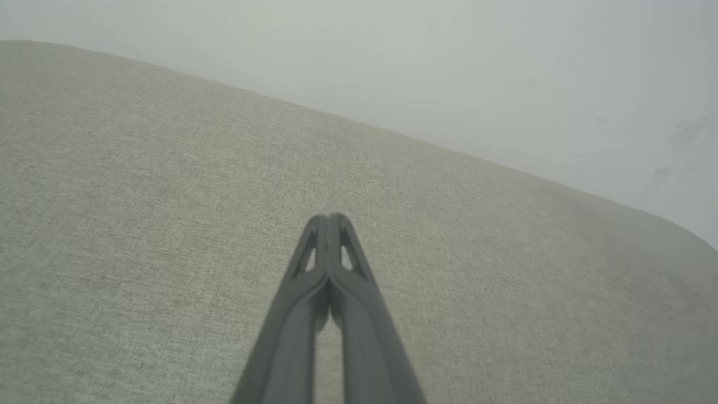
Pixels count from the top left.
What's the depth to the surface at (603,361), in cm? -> 24.9
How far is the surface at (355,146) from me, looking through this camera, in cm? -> 38.5
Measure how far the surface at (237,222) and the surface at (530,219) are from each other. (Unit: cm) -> 30.0
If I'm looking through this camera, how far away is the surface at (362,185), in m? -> 0.319
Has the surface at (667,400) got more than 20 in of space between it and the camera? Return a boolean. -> False
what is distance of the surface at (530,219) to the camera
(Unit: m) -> 0.373
